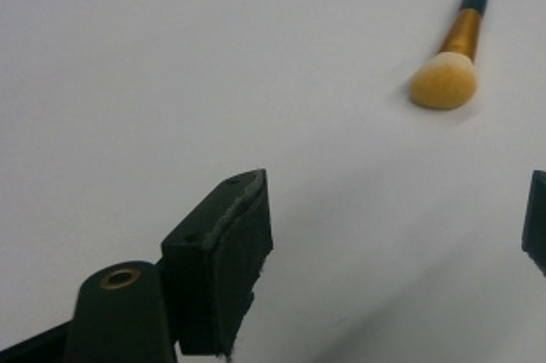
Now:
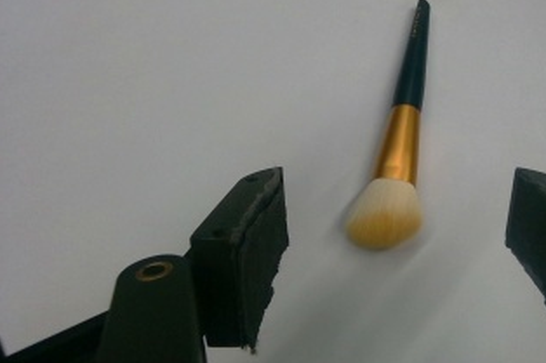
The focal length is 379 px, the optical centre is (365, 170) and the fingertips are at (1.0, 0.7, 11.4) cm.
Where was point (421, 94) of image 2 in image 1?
[484, 7]
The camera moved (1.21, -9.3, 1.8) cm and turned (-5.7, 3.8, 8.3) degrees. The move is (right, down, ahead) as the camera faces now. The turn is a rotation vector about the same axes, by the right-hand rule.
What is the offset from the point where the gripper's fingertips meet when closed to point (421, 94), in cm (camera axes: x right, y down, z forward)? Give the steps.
In image 1: (484, 7)
Lens distortion: small
Corrected for the turn = (484, 7) rotated by (5.7, -3.8, -8.3) degrees = (434, -51)
Disparity in y = -51 - 94 = -145 px
Pixels from centre = -51 - 170 = -221 px
Depth = (focal length * move down - pixels from centre * move ahead) / disparity = (379 * (-9.3) - (-221) * 1.8) / (-145) = (-3524.7 - (-397.8)) / (-145) = -3126.9 / (-145) = 21.6 cm
Right of the camera = (x - centre x) * depth / focal length = (421 - 365) * 21.6 / 379 = 3.2 cm
Down from the camera = (y - centre y) * depth / focal length = (94 - 170) * 21.6 / 379 = -4.3 cm
Offset = (right, down, depth) - fingertips = (3.2, -4.3, 21.6) - (1.0, 0.7, 11.4) = (2.2, -5.0, 10.2) cm
Between the fingers? no
